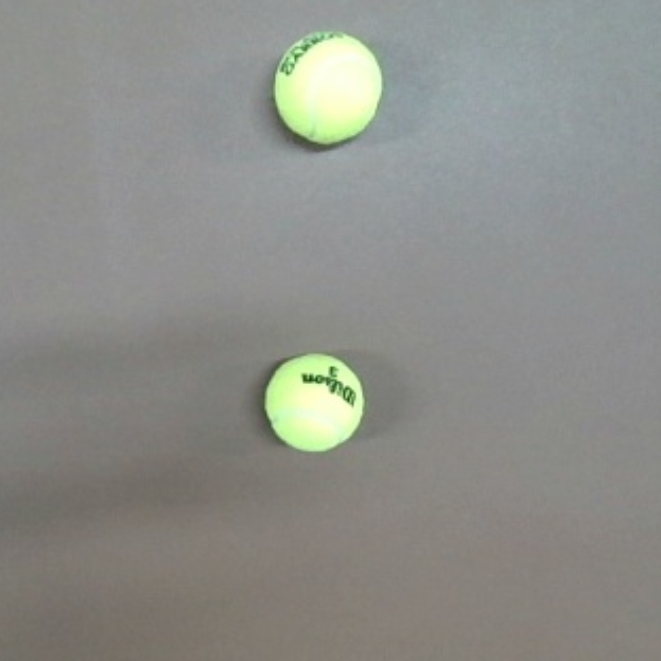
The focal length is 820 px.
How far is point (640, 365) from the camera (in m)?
0.602
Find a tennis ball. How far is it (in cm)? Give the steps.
Location: (329, 81)
Edges: (274, 87), (380, 87)
Apparent span = 380 - 274 = 106 px
Real span ≈ 6.6 cm
Depth = focal length * real span / apparent span = 820 * 6.6 / 106 = 51.1 cm
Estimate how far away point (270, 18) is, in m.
0.549
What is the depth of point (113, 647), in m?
0.660
